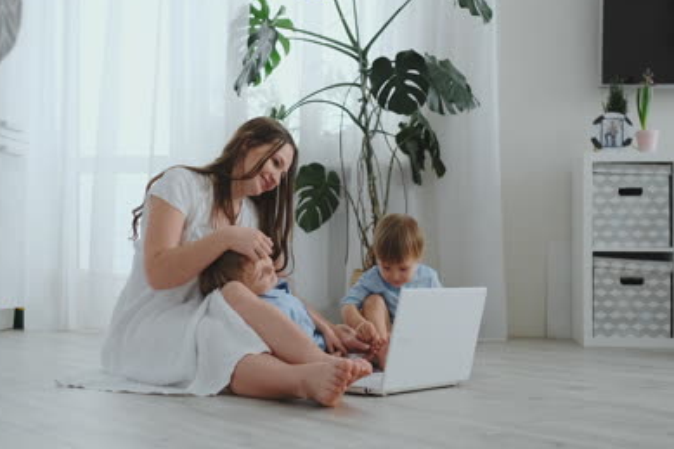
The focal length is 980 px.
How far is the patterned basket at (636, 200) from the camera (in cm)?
327.9
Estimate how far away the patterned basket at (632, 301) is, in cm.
326.0
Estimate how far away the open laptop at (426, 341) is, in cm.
196.8
